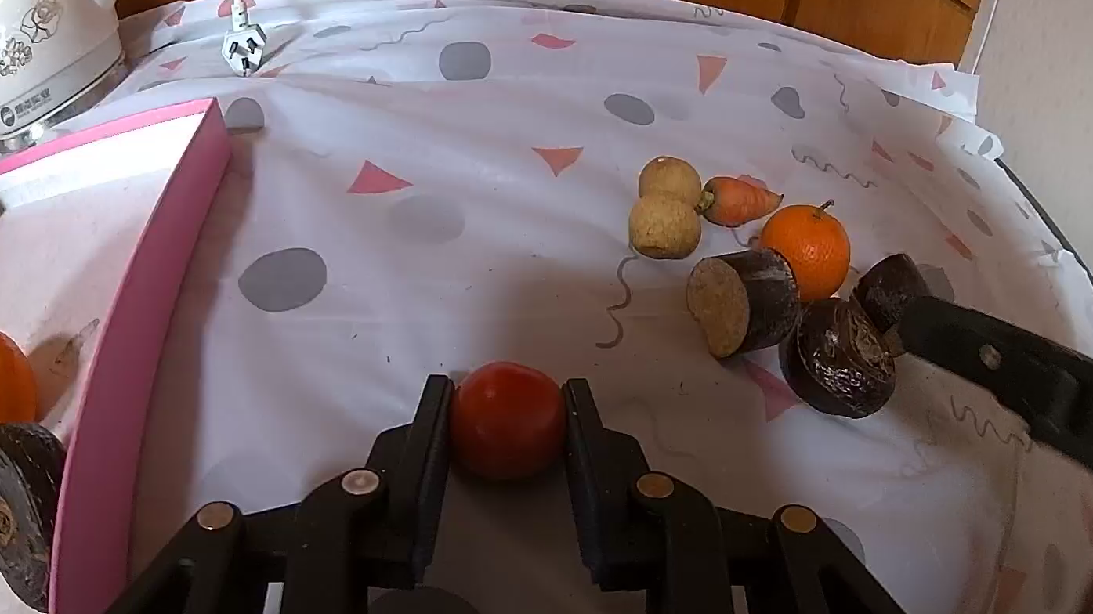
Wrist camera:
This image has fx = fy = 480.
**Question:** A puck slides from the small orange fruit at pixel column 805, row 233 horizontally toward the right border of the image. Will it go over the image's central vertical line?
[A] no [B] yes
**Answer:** A

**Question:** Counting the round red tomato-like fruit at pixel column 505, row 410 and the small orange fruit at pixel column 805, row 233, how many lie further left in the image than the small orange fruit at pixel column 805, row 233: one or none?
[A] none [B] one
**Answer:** B

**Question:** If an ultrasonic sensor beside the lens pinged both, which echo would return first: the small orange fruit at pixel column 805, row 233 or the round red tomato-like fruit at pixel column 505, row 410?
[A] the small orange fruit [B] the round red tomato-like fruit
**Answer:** B

